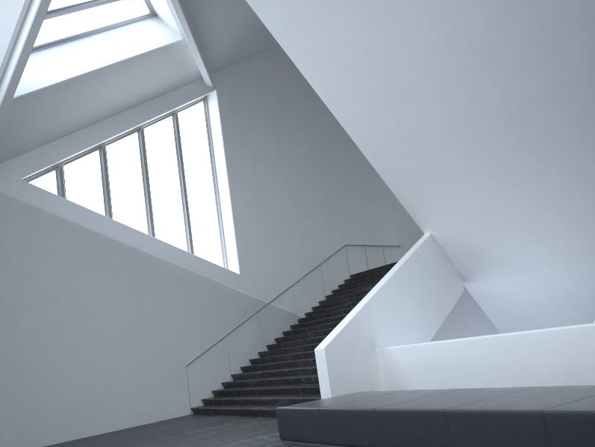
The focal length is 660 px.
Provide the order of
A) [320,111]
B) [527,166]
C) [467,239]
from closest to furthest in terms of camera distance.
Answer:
[527,166], [467,239], [320,111]

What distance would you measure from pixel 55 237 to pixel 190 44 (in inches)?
242

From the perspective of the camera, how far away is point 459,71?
36.0ft

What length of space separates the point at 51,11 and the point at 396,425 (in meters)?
12.1

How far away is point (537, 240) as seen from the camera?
1420 cm

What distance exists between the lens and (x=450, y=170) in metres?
13.8

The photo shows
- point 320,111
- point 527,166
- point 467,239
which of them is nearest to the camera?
point 527,166

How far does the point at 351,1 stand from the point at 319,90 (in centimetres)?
317

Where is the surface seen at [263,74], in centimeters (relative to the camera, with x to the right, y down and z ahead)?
(-117, -507, 2266)

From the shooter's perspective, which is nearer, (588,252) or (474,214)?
(588,252)

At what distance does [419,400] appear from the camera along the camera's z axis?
746 cm

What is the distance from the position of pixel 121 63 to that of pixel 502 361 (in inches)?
446

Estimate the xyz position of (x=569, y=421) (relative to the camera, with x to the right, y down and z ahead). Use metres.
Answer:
(2.13, 1.54, 5.10)

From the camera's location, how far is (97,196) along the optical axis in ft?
58.0

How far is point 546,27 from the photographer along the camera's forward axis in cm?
915

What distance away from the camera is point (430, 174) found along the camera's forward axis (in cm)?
1441

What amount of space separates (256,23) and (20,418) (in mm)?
13128

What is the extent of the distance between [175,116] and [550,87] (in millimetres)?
12605

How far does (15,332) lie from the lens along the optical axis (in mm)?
14723

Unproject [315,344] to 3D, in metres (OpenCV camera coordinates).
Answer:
(0.46, 3.08, 16.82)

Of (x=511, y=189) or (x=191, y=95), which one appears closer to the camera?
(x=511, y=189)

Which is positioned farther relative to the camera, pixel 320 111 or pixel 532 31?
pixel 320 111

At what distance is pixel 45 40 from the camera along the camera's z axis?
15.3 m
